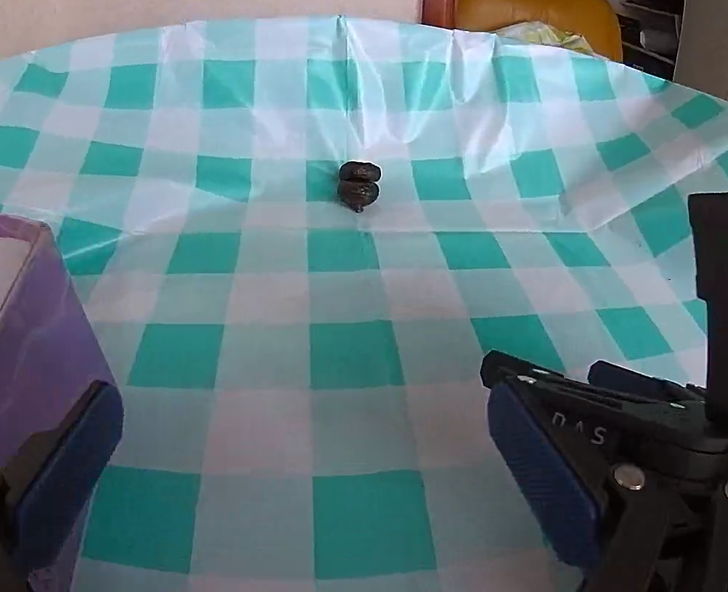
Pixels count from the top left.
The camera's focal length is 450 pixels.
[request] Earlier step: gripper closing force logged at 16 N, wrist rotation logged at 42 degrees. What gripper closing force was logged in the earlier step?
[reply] 16 N
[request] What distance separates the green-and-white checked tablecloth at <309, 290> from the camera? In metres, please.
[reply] 0.329
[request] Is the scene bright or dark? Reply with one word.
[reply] Bright
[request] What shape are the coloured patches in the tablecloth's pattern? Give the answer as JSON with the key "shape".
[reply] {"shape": "square"}
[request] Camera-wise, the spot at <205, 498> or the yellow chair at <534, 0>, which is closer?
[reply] spot at <205, 498>
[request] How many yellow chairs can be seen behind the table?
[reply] There is one yellow chair behind the table.
